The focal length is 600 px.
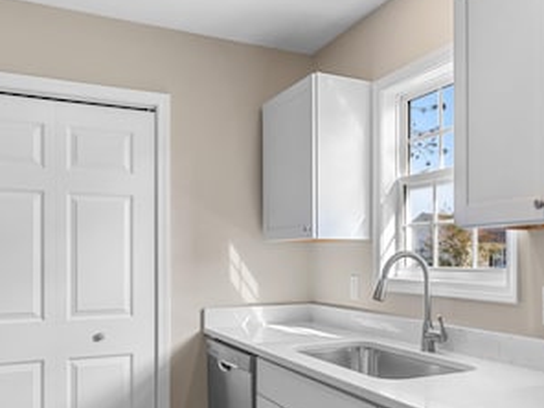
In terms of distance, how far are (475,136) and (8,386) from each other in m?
2.30

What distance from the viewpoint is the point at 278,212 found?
3115 mm

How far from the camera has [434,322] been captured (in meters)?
2.32

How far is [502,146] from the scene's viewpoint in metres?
1.66

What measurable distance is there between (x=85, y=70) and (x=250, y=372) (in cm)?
167

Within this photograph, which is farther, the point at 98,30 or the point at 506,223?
the point at 98,30

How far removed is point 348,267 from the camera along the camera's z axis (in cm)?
306

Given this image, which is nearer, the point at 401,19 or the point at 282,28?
the point at 401,19

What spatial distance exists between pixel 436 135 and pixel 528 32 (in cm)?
96

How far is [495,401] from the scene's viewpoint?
1459 mm

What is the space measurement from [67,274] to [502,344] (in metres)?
2.00

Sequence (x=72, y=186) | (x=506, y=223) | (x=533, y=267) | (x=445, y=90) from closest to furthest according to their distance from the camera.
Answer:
(x=506, y=223) < (x=533, y=267) < (x=445, y=90) < (x=72, y=186)

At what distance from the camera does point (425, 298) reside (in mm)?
2199

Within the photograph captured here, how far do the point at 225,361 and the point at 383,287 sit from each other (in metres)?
0.92

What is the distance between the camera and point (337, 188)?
2772 mm

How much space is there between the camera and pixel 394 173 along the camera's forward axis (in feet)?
9.10

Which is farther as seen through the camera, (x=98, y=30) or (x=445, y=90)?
(x=98, y=30)

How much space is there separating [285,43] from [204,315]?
1550mm

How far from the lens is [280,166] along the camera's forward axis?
10.2ft

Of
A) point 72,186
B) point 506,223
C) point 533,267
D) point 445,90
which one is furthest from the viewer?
point 72,186

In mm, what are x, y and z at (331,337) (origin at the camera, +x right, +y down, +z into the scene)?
(279, 616, 2726)

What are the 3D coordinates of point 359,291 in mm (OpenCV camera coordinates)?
(437, 435, 2938)

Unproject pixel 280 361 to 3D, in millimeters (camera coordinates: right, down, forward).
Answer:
(34, 578, 2185)
